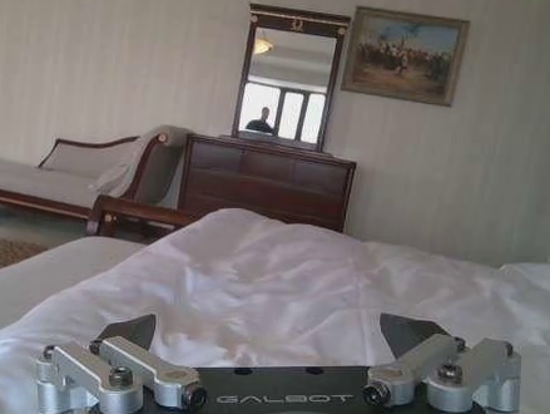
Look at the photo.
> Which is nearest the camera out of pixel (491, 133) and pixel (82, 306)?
pixel (82, 306)
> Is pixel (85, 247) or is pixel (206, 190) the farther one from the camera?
pixel (206, 190)
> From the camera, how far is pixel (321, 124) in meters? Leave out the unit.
3.60
